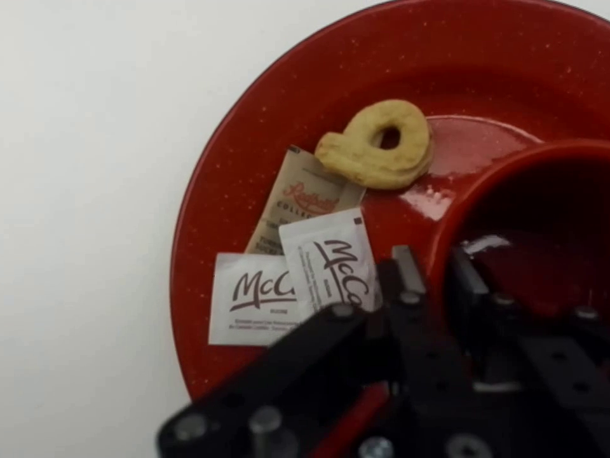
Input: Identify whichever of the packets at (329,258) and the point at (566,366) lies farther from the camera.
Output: the packets at (329,258)
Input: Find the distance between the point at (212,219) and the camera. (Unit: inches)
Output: about 8.8 in
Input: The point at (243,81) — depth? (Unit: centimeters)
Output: about 24.9 cm
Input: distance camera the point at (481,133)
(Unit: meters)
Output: about 0.221 m
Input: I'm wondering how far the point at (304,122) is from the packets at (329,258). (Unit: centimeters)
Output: about 6.6 cm
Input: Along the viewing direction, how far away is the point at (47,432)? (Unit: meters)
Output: about 0.253 m
